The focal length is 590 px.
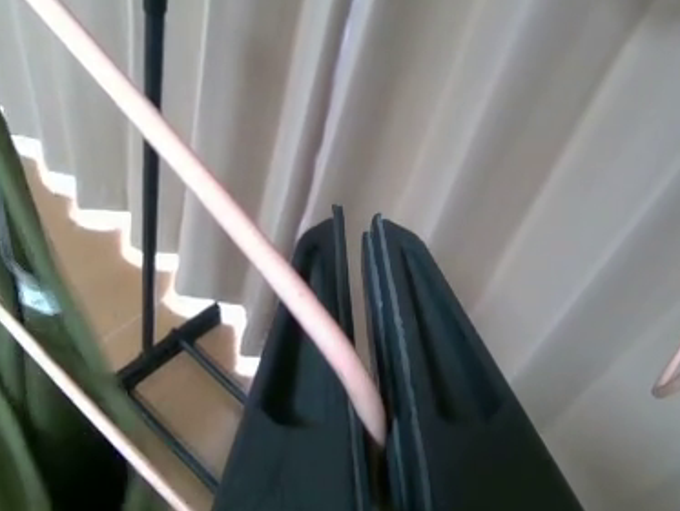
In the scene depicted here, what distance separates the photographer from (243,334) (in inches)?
44.67

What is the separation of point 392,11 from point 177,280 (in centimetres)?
72.5

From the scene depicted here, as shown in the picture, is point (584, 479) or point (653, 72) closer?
point (653, 72)

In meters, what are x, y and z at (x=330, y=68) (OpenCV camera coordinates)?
(-0.011, -0.211, 0.679)

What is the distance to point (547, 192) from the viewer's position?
62.4 centimetres

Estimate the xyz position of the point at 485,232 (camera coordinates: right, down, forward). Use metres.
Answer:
(0.166, -0.025, 0.693)

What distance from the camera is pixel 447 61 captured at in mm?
600

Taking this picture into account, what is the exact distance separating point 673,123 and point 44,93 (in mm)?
988

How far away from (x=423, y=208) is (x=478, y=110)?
148 millimetres

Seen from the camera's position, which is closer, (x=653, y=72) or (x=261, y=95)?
(x=653, y=72)

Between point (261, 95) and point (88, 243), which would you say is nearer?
point (261, 95)

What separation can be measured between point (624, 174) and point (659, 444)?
370 mm

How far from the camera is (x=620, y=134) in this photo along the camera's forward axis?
0.550m

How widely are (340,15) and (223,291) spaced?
1.974 ft

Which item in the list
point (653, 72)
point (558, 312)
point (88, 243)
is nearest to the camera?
point (653, 72)

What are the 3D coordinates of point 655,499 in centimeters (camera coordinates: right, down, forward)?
(41.8, 32.3, 80.1)

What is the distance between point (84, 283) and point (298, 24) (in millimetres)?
778

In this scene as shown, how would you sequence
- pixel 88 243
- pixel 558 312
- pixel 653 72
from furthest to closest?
pixel 88 243, pixel 558 312, pixel 653 72

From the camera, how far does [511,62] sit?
564 mm

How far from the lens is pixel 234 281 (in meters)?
1.076

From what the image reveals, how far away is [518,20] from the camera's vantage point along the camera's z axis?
1.764 ft

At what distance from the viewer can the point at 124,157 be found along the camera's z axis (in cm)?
111.0

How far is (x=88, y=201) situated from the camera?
47.30 inches
